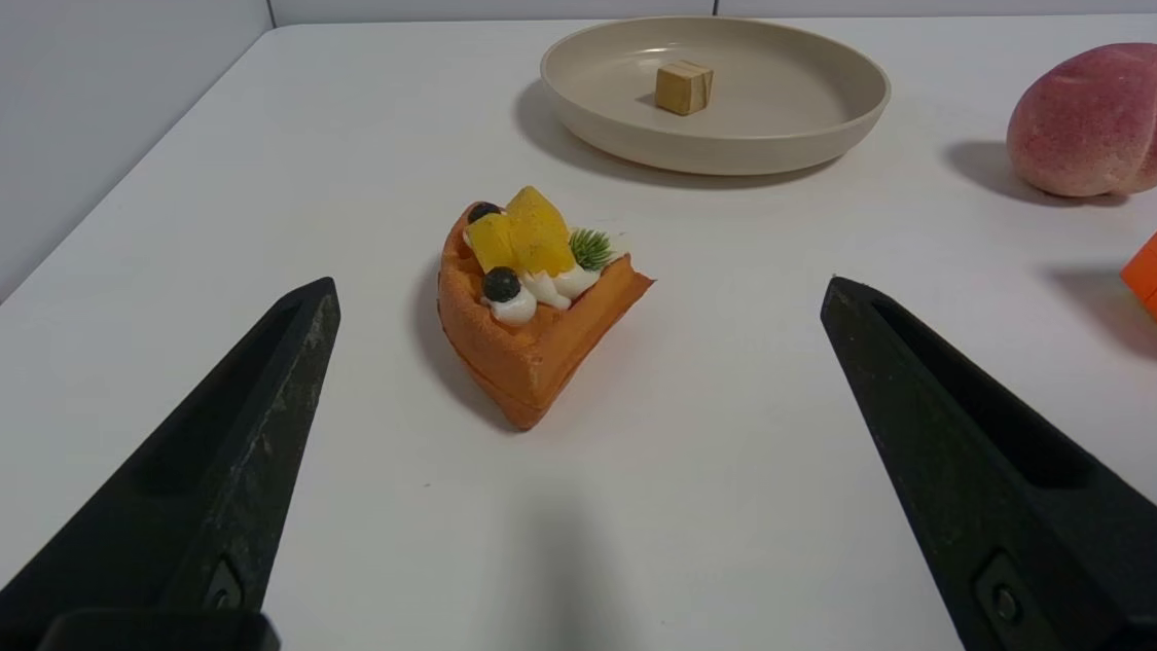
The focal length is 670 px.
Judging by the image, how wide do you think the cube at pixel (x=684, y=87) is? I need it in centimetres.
4 cm.

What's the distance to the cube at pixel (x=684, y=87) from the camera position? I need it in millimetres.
419 mm.

